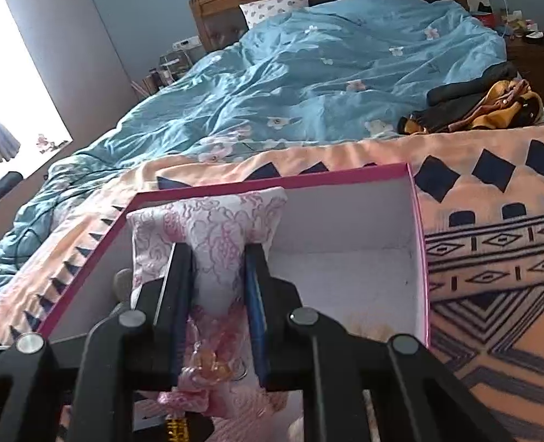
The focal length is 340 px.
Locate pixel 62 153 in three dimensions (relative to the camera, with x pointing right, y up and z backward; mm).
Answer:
(-1554, 466, -2114)

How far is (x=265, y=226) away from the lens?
0.124 metres

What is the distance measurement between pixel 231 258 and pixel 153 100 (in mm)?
1497

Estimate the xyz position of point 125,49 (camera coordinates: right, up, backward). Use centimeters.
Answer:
(-122.5, 144.8, -239.0)

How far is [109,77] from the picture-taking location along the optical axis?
2.402 metres

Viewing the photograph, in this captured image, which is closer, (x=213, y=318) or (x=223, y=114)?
(x=213, y=318)

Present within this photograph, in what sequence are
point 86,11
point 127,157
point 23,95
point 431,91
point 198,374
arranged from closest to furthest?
point 198,374
point 431,91
point 127,157
point 23,95
point 86,11

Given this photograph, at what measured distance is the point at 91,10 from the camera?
210.3 cm

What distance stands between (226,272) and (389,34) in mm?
1484

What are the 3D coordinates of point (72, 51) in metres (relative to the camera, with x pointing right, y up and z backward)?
(-1.550, 1.310, -2.044)

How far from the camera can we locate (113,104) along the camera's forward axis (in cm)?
248.9

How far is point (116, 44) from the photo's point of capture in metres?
2.378

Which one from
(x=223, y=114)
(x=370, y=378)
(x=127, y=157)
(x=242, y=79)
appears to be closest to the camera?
(x=370, y=378)

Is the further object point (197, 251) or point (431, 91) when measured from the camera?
point (431, 91)

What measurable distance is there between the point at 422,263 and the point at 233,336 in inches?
5.18

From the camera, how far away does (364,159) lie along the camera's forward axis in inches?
17.21

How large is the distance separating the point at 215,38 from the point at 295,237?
83.66 inches

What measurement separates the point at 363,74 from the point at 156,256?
3.489ft

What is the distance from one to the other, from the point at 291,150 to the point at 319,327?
18.28 inches

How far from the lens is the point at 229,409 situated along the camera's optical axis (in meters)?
0.126

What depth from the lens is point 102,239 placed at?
0.312m

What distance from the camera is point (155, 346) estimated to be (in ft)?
0.242

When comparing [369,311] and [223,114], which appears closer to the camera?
[369,311]
